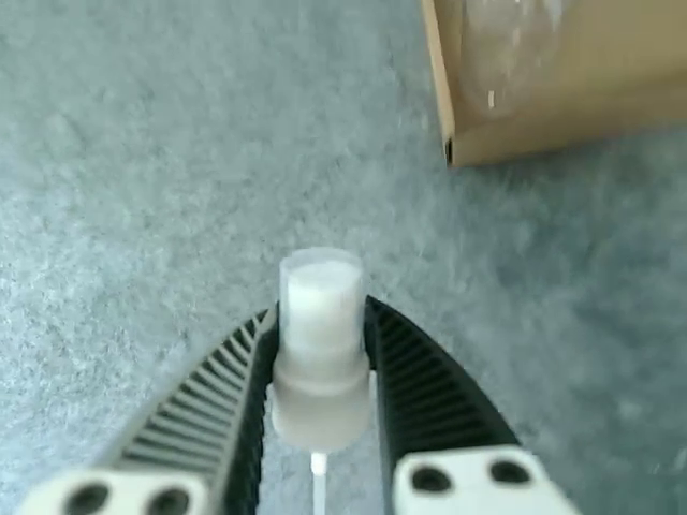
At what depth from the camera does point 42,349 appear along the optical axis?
32.5 cm

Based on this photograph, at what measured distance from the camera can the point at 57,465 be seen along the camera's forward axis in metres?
0.312

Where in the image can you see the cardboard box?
[557, 102]

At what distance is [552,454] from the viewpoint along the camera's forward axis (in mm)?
243

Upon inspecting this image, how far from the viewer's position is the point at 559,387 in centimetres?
24.8

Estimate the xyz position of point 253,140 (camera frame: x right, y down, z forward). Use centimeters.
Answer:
(-5.7, -7.8, 31.2)

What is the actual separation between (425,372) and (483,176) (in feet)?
0.626

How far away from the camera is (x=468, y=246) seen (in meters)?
0.267

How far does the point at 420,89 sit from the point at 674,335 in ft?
0.622

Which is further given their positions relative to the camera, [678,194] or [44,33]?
[44,33]

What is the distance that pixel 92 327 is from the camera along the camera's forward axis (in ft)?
1.042

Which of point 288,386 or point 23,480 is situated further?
point 23,480

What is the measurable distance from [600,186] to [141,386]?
0.956 feet

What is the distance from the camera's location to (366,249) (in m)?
0.281

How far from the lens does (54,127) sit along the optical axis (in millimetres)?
352

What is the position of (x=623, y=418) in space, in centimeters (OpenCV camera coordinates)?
(13.8, 7.8, 23.9)

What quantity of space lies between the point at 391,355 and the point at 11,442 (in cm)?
32.6

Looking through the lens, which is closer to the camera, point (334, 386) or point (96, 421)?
point (334, 386)
